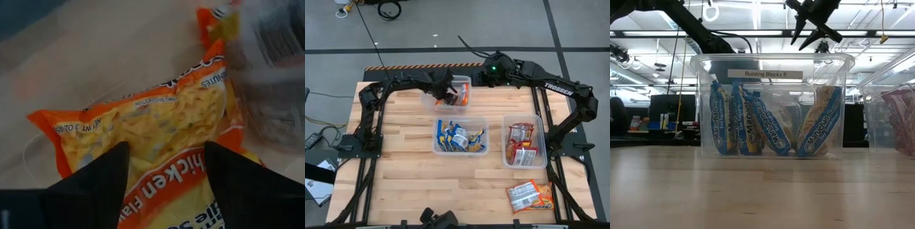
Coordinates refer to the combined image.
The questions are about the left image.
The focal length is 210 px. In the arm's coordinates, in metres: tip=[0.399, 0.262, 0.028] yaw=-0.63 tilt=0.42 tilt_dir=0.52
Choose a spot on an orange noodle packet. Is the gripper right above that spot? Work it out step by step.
Orange noodle packet: pixel (162, 137)
Where the gripper would land: (169, 152)
Gap right in the picture ≈ -0.006 m
Gap up in the picture ≈ 0.009 m
Picture right, in the arm's axes = (cos(yaw), sin(yaw)) = (cos(-0.63), sin(-0.63)) = (0.808, -0.589)
Picture up, in the arm's axes = (-sin(yaw), cos(yaw)) = (0.589, 0.808)
Move = gap right × picture right + gap up × picture up = -0.006 × (0.808, -0.589) + 0.009 × (0.589, 0.808) = (0.000, 0.011) m
Goal = tip + move = (0.399, 0.262) + (0.000, 0.011) = (0.399, 0.273) m
Distance to move = √(0.000² + 0.011²) = 0.011 m
Lined up (within 0.02 m)? 0.011 < 0.02, so yes
